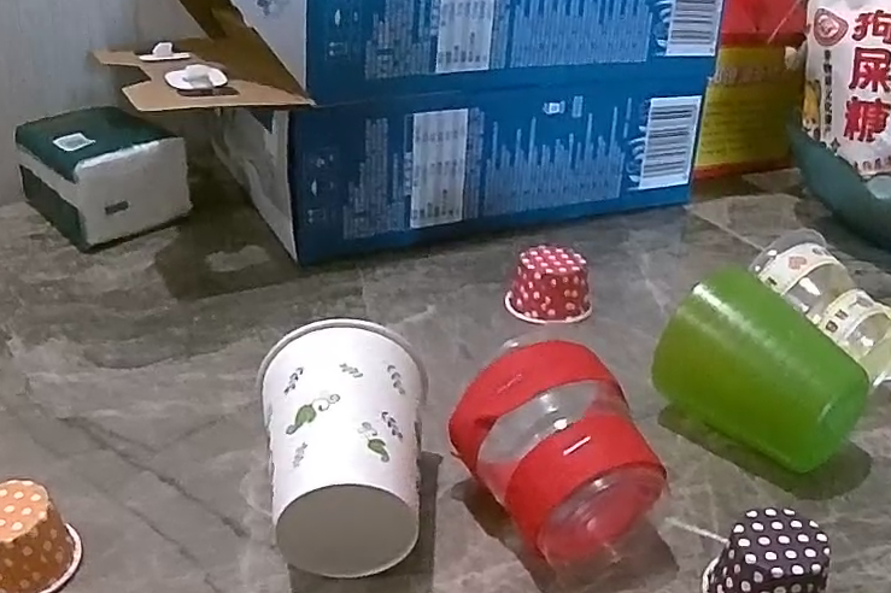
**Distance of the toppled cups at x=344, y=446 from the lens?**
about 31.2 cm

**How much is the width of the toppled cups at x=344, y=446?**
about 5.8 cm

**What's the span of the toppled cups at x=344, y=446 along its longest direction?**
about 10.3 cm

